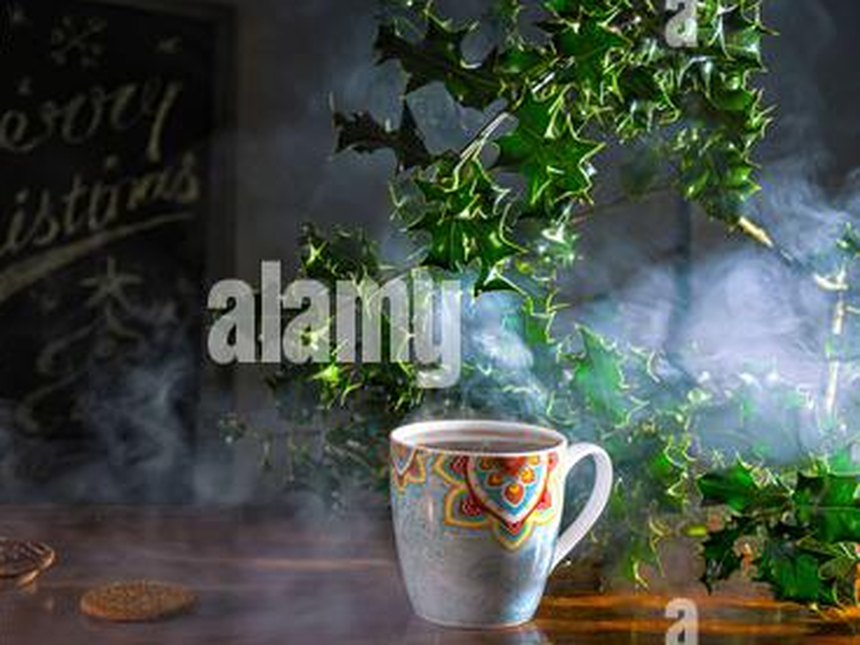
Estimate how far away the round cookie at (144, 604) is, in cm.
83.3
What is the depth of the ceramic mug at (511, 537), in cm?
80.3
